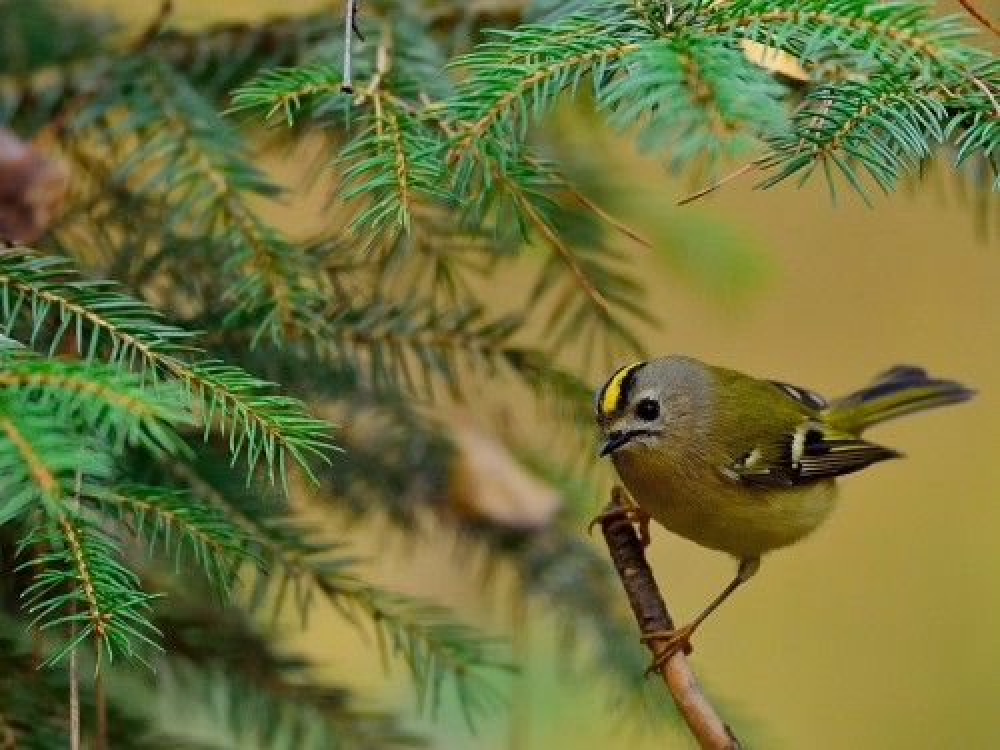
What's the depth to the spruce branch near (353, 597), in metres? Roughly is fine. Answer in JSON. Answer: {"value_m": 0.56}
Give the 3D distance separating the spruce branch near (353, 597) and the bare twig near (721, 183). (Unit: metres) Roughly is fine. Answer in JSON. Answer: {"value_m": 0.15}
